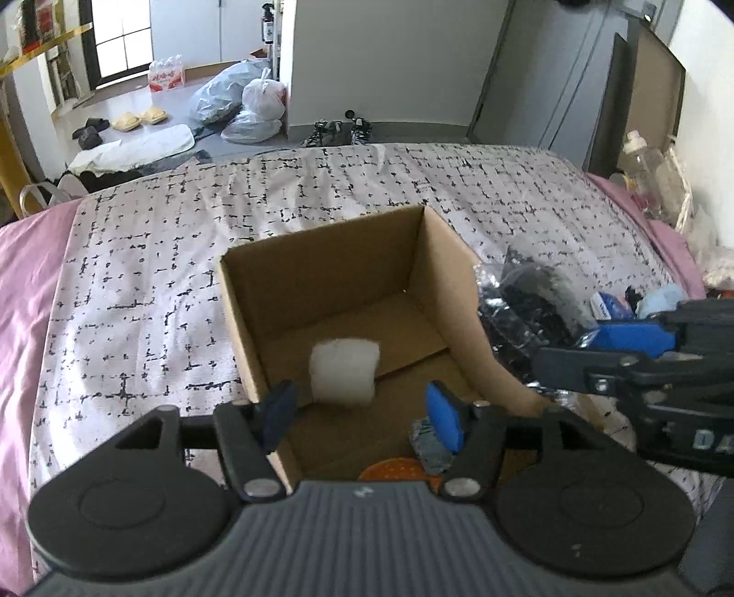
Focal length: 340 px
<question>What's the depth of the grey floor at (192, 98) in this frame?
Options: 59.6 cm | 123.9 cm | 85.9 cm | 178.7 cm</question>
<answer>123.9 cm</answer>
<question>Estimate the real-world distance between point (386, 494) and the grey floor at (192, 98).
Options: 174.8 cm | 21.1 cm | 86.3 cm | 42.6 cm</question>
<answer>174.8 cm</answer>
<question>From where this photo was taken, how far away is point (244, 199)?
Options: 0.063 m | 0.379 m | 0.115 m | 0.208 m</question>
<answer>0.379 m</answer>
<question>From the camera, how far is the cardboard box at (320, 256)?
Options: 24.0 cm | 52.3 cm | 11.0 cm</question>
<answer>24.0 cm</answer>
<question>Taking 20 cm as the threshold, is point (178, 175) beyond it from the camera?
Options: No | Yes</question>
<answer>Yes</answer>
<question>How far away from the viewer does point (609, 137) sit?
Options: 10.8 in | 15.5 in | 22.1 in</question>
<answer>22.1 in</answer>
